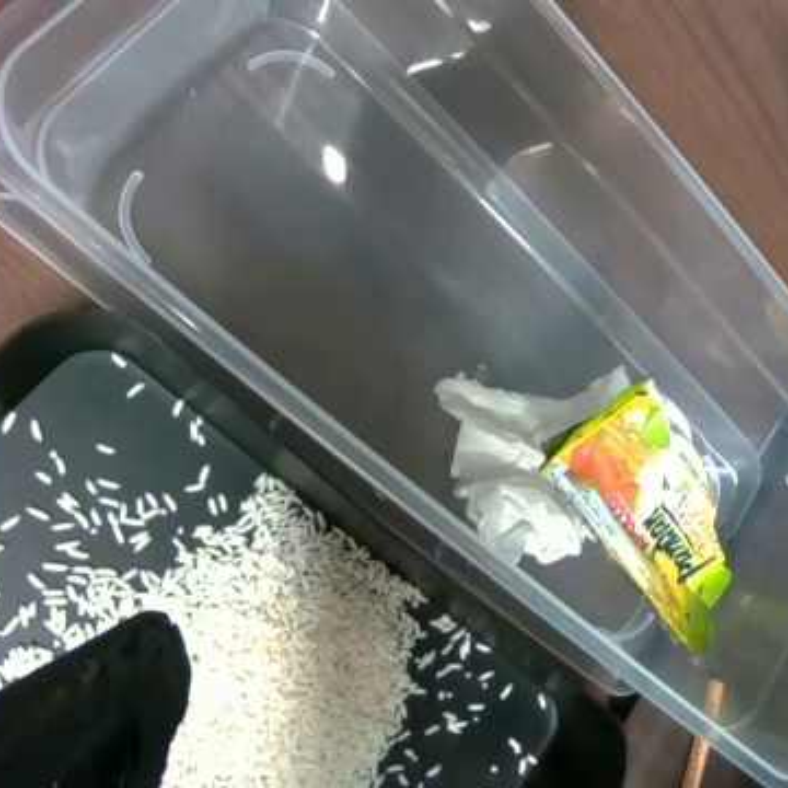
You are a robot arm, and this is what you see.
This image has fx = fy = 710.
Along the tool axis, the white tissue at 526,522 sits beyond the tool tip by 14.6 centimeters.
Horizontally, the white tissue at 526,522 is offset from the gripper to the right.
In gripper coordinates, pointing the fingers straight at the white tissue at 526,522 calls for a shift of 1.0 centimeters right and 8.6 centimeters down.
